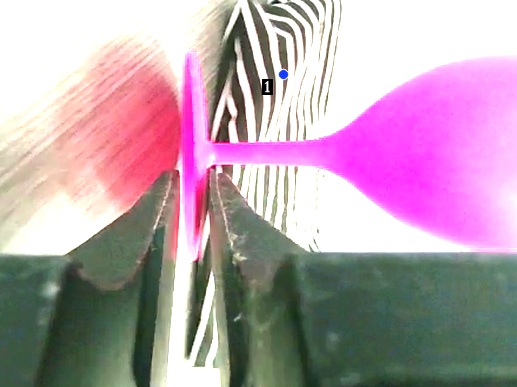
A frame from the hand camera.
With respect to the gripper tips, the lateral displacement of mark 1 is 4.2cm right.
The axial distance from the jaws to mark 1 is 8.0cm.
